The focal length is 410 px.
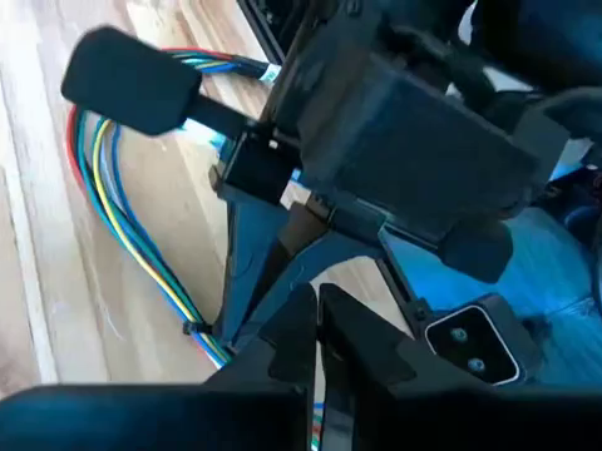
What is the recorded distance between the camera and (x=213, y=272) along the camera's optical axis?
0.220 m

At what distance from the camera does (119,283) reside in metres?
0.191

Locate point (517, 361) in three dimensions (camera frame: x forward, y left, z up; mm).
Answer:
(216, -113, -71)

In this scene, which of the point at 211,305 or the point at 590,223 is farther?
the point at 590,223

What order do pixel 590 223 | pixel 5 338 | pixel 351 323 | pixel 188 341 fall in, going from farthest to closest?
pixel 590 223 > pixel 188 341 > pixel 5 338 > pixel 351 323

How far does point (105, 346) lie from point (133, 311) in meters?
0.020

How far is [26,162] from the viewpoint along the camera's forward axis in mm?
200

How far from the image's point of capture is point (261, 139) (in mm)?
155

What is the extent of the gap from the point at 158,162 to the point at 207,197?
0.036 m

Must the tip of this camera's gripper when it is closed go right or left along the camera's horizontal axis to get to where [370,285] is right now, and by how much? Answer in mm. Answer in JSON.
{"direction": "right", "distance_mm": 41}

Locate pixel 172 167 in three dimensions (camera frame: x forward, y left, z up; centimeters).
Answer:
(24.3, 7.9, 3.5)

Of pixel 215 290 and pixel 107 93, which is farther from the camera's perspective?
pixel 215 290

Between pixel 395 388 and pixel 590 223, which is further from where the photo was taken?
pixel 590 223

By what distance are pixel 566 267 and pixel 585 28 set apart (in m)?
0.654

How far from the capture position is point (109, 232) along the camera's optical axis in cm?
20.3

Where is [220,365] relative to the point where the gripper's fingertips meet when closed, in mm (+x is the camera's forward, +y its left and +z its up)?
(83, 44, -47)

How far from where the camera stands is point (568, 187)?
716 millimetres

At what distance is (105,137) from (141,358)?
13.0cm

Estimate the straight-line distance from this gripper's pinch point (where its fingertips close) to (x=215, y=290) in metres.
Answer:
0.117

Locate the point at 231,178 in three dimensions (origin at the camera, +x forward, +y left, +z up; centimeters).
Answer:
(15.7, 2.7, 1.8)

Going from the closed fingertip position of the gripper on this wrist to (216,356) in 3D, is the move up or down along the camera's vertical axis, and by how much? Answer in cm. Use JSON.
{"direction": "down", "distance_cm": 4.3}

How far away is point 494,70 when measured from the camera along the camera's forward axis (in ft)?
0.421

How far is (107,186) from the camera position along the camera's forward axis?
0.214 meters

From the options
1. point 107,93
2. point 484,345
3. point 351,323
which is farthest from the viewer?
point 484,345

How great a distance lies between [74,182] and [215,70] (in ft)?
0.483

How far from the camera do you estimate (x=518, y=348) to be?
0.220 m

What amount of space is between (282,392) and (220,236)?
8.10 inches
